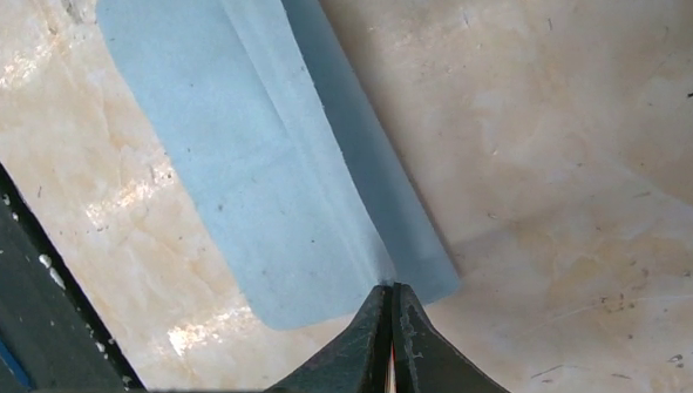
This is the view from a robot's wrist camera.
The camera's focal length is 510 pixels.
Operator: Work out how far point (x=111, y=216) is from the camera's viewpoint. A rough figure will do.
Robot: 22 cm
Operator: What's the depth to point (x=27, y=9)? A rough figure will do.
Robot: 20 cm
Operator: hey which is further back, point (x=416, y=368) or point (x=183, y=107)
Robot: point (x=183, y=107)
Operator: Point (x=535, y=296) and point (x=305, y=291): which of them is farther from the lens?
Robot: point (x=305, y=291)
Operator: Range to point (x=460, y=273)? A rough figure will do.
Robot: 16 cm
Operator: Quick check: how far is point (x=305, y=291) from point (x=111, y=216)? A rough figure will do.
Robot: 9 cm
